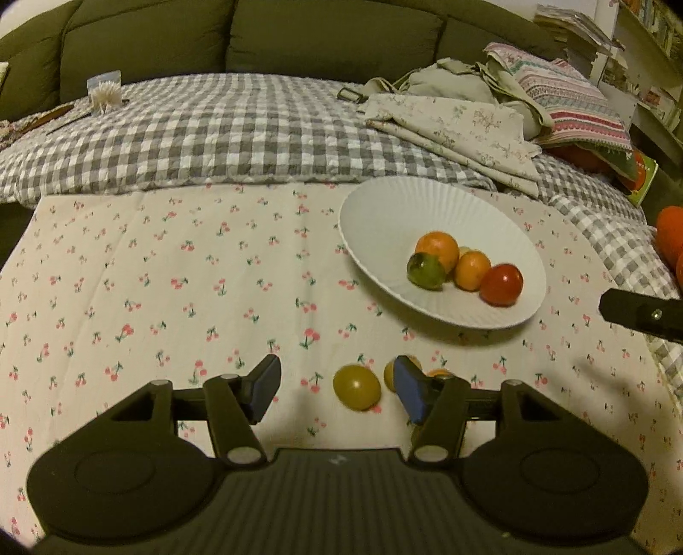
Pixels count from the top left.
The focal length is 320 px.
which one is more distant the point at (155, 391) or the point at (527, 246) the point at (527, 246)
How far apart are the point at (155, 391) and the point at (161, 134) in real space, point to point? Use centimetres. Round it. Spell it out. thirty-nine centimetres
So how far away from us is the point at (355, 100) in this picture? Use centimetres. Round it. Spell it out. fifty-five centimetres
